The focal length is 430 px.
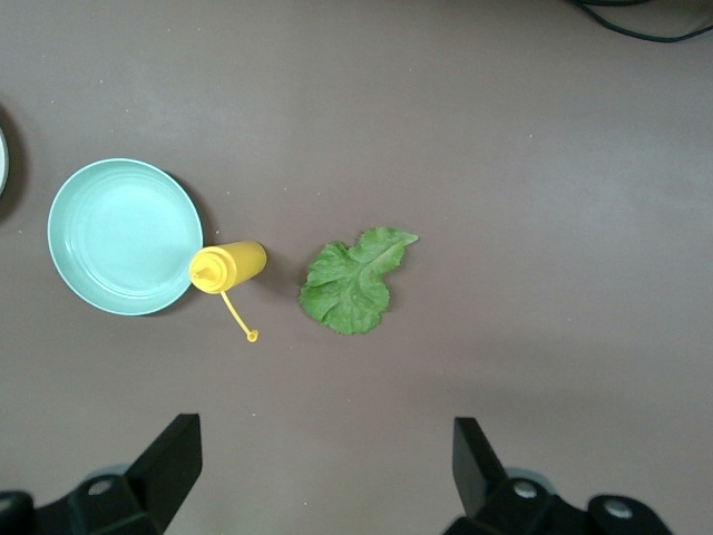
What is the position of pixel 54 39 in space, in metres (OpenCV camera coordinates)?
(-0.382, -0.288, 0.535)

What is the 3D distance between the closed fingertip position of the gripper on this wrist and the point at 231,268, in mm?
293

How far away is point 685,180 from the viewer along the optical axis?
541 millimetres

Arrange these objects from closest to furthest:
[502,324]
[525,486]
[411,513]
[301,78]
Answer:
[525,486] → [301,78] → [502,324] → [411,513]

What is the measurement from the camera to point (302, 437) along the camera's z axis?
0.601m

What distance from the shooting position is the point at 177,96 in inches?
21.30

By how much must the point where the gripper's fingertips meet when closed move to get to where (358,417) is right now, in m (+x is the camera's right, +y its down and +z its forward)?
(0.009, 0.145, 0.431)

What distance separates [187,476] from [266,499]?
0.550m

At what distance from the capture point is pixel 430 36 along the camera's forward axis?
1.719ft

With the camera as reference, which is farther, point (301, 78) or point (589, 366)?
point (589, 366)

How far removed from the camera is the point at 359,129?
0.542 metres

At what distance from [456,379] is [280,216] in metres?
0.320

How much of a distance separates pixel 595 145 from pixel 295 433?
548 mm

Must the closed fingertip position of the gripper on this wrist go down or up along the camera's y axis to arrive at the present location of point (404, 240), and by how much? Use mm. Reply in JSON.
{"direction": "up", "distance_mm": 97}

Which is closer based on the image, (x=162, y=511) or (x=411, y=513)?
(x=162, y=511)

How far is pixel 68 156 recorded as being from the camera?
55.4 cm

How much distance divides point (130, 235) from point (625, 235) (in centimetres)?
64.2

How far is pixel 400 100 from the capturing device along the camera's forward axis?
0.536 m

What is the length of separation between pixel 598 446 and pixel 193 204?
0.641 m

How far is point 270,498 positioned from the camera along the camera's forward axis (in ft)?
2.019

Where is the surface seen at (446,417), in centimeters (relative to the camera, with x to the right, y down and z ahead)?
(11.9, 20.3, 59.1)

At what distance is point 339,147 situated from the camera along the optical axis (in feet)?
1.789

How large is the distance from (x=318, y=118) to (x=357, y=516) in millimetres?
552

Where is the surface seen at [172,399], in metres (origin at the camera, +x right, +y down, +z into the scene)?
(-0.261, 0.181, 0.597)

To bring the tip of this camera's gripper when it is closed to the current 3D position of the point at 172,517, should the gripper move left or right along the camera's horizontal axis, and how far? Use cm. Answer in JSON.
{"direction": "left", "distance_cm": 4.4}

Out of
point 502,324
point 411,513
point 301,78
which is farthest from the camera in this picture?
point 411,513

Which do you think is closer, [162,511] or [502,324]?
[162,511]
